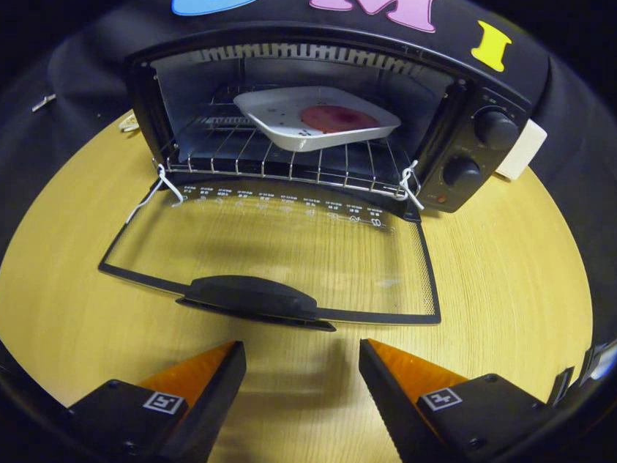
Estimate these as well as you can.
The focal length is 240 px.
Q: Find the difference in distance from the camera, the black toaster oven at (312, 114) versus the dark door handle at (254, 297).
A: Approximately 2.1 in
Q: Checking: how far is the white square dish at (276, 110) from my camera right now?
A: Approximately 7.8 in
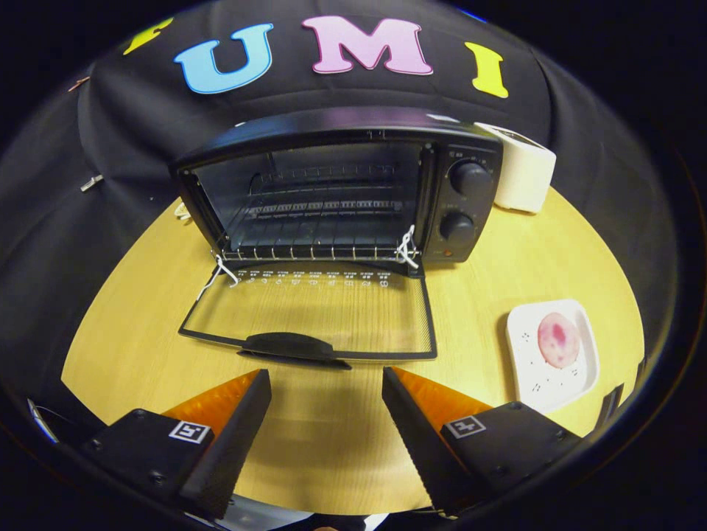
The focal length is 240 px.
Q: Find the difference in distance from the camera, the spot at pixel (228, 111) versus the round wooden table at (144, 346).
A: Approximately 11.9 in
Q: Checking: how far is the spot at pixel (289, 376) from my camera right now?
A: Approximately 8.5 in
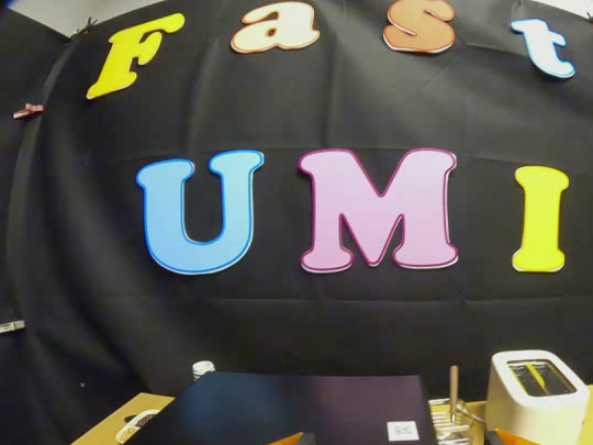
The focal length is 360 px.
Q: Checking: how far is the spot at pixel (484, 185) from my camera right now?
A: Approximately 31.2 in
